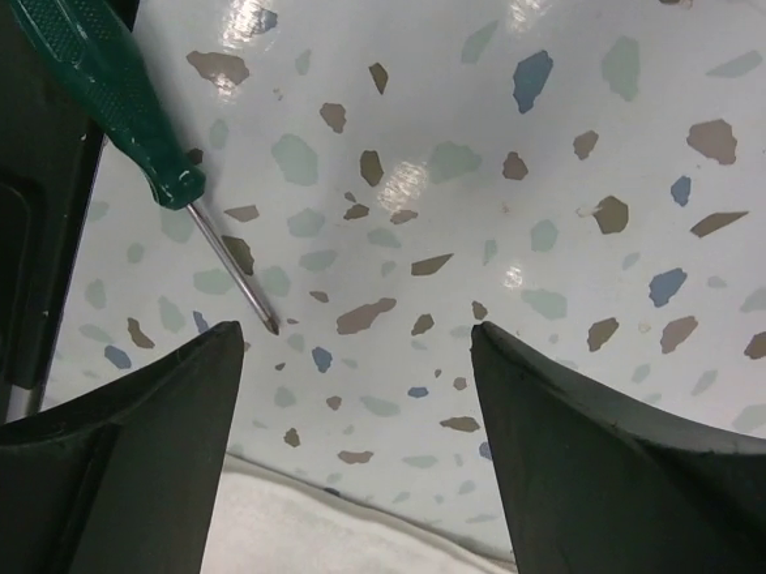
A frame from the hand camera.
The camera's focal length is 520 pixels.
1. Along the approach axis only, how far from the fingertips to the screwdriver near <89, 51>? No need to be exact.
7 cm.
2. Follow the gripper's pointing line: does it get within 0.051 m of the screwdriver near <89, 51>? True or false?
False.
